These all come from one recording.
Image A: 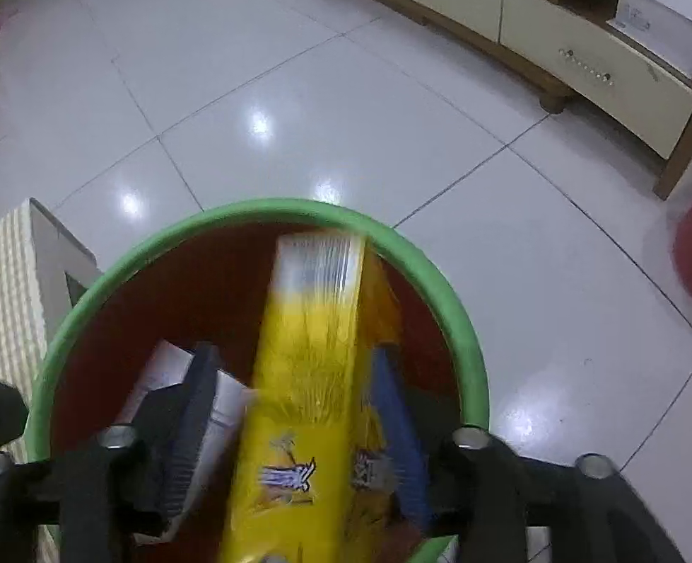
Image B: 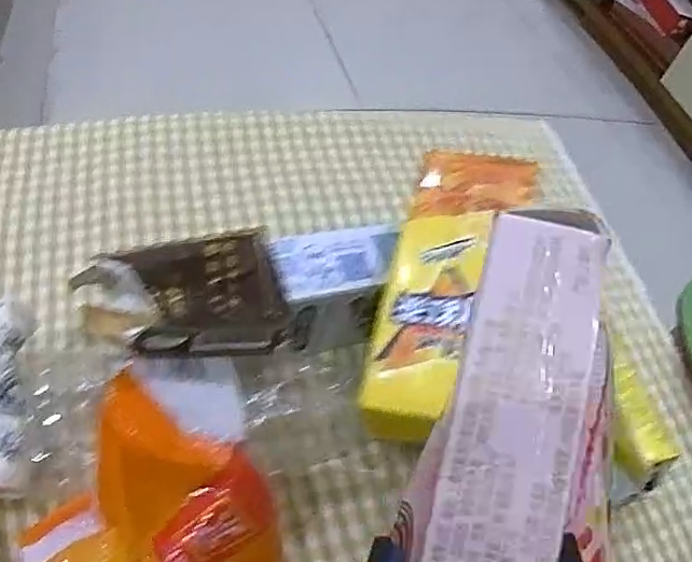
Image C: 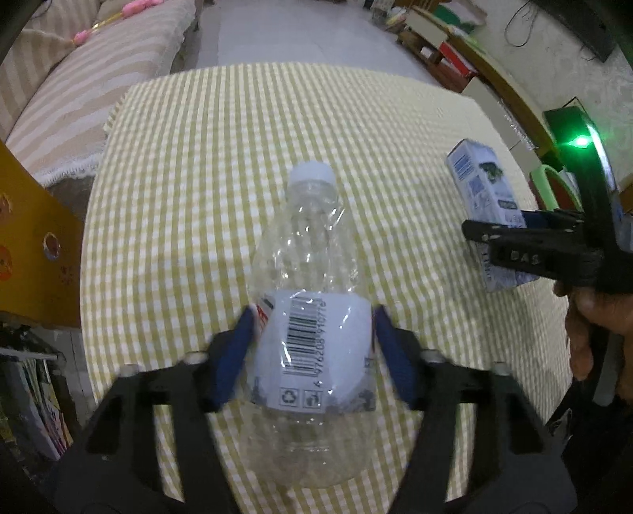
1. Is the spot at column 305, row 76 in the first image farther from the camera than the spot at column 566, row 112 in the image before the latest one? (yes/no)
No.
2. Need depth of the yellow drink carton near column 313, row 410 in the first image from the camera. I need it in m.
0.139
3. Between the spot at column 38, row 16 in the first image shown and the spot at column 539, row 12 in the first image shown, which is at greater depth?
spot at column 38, row 16 in the first image shown
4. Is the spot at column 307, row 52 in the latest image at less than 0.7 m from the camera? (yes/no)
No.
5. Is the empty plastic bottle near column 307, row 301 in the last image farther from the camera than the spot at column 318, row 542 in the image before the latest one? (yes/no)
No.
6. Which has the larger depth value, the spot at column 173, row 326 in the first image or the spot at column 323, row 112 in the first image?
spot at column 323, row 112 in the first image
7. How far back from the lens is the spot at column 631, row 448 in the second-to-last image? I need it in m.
0.271
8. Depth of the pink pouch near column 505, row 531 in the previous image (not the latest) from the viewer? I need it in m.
0.099
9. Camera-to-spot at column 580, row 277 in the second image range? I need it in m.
0.116
